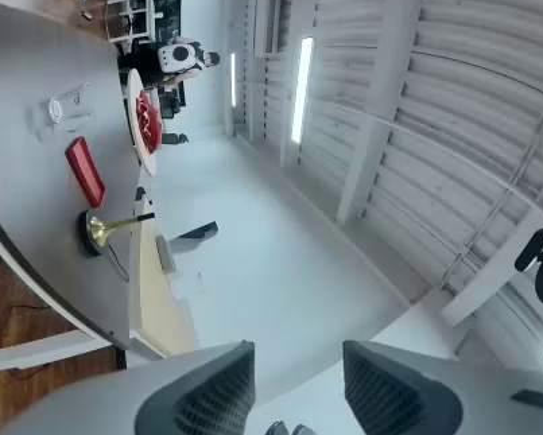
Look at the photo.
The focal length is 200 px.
Q: The surface at (402,208) further away than the surface at (286,105)?
A: No
Q: How far does the camera sit from the surface at (381,204)? [feet]
A: Close to 7.8 feet.
Q: What's the depth to the surface at (243,144)? [feet]
A: Roughly 18.1 feet from the viewpoint.
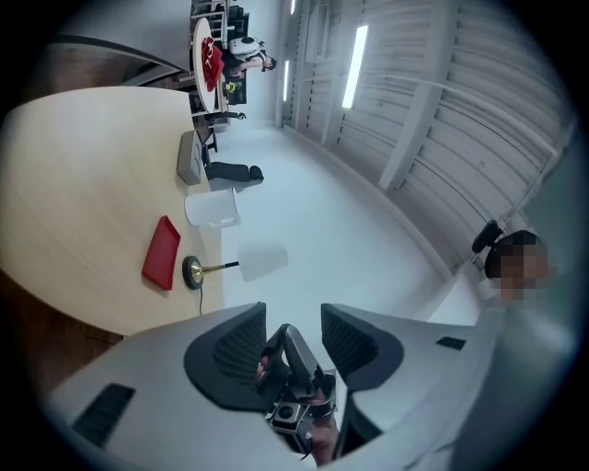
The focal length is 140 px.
Q: The surface at (306,136) further away than the surface at (274,210)?
A: Yes
Q: How far does the camera sit from the surface at (212,156)? [feet]
A: Close to 7.9 feet.
Q: What's the depth to the surface at (220,186)? [feet]
A: Roughly 5.5 feet from the viewpoint.
